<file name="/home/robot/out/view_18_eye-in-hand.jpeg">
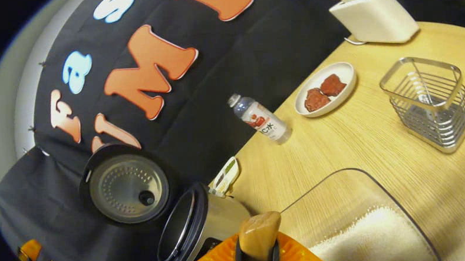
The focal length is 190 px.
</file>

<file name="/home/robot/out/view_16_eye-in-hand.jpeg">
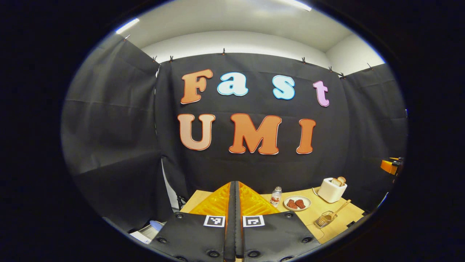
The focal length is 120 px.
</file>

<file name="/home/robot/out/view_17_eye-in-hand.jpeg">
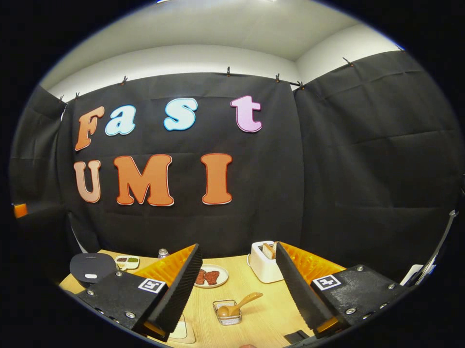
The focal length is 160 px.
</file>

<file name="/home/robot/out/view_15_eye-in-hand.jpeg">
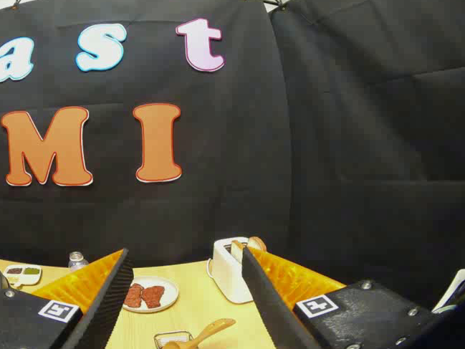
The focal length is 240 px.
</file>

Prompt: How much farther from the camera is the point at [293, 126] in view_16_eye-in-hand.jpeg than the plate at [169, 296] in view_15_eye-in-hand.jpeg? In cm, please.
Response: 18.9 cm

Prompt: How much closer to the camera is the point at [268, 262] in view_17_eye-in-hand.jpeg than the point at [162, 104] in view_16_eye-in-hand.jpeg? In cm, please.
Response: 36.0 cm

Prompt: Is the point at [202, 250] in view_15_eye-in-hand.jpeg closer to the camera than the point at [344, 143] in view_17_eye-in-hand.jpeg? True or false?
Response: False

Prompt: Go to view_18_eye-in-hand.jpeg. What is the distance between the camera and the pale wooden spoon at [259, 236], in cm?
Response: 9.7 cm

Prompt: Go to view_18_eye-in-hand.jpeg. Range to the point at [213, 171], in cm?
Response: 90.2 cm

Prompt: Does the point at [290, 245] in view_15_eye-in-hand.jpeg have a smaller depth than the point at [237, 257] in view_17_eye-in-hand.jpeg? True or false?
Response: False

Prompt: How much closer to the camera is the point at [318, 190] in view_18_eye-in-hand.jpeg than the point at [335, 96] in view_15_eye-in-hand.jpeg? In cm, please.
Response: 48.9 cm

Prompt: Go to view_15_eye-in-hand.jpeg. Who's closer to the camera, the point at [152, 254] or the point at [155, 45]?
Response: The point at [155, 45]

